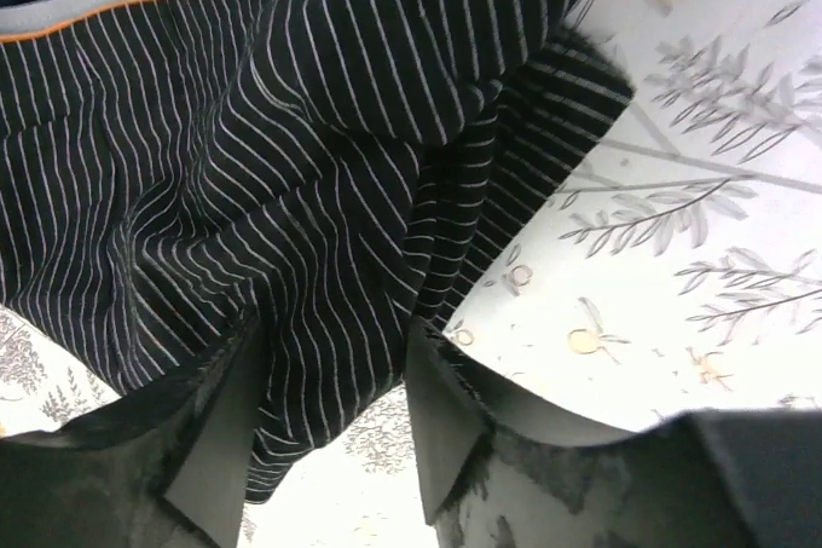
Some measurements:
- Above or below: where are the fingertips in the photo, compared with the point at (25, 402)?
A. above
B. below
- A.
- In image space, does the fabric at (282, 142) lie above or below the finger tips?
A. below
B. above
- B.
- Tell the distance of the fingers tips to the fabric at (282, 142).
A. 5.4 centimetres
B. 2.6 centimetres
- A.
